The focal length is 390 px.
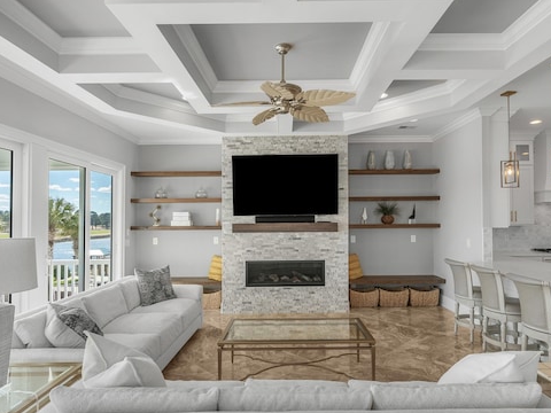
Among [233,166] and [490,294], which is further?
[233,166]

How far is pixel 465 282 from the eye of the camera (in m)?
4.27

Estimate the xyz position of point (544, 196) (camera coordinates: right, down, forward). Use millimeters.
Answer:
(4094, -148, 5828)

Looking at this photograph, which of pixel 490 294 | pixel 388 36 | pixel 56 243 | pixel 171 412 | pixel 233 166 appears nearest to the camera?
pixel 171 412

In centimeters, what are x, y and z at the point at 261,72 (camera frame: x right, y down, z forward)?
(-14, -137, 405)

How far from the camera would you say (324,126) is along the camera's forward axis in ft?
18.4

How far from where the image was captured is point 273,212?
19.2ft

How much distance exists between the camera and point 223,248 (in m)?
5.98

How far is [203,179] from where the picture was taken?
6.60 meters

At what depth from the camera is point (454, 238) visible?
18.5ft

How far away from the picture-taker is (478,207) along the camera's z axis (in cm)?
491

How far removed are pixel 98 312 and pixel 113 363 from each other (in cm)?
190

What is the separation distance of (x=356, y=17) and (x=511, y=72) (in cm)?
174

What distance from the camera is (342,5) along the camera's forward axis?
7.32ft

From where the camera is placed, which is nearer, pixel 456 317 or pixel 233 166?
pixel 456 317

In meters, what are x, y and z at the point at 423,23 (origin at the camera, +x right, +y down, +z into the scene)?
(0.93, -1.15, 2.45)

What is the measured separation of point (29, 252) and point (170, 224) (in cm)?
434

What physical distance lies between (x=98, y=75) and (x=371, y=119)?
130 inches

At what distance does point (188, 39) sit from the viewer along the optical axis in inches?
125

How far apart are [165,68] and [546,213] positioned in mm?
6125

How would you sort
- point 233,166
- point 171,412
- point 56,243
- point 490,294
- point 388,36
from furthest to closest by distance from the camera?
point 233,166 → point 56,243 → point 490,294 → point 388,36 → point 171,412

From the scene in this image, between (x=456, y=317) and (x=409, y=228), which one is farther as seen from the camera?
(x=409, y=228)

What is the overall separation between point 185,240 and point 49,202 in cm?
253
